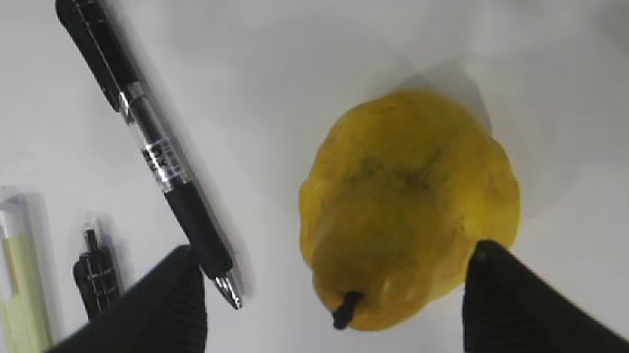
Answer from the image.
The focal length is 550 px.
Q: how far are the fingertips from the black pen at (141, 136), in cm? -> 12.2
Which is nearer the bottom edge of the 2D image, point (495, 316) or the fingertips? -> point (495, 316)
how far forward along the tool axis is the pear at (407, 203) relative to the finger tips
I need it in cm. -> 2.8
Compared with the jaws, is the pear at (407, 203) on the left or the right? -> right
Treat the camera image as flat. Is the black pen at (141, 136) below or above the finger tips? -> above
